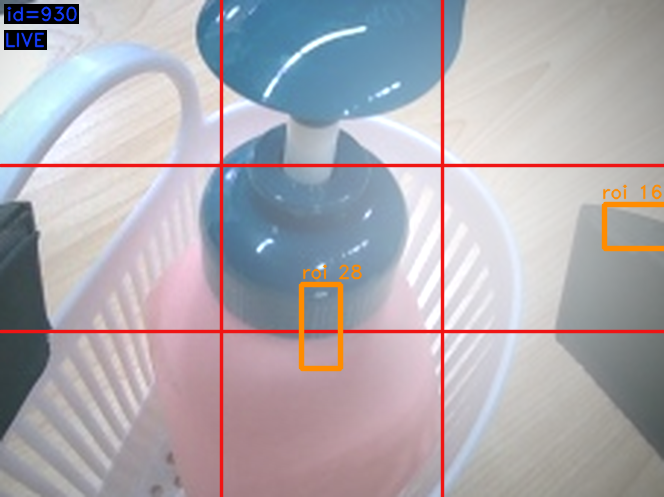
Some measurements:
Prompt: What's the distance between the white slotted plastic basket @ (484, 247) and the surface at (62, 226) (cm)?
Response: 18.1cm.

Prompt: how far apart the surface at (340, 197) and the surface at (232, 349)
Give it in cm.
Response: 3.8cm.

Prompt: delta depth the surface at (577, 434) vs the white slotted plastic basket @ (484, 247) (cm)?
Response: 6.7cm.

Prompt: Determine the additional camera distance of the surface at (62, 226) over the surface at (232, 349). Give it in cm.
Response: 14.4cm.

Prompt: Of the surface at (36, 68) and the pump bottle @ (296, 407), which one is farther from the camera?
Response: The surface at (36, 68).

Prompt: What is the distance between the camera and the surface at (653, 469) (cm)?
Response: 23.2cm.

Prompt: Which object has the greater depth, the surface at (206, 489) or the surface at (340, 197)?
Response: The surface at (206, 489).

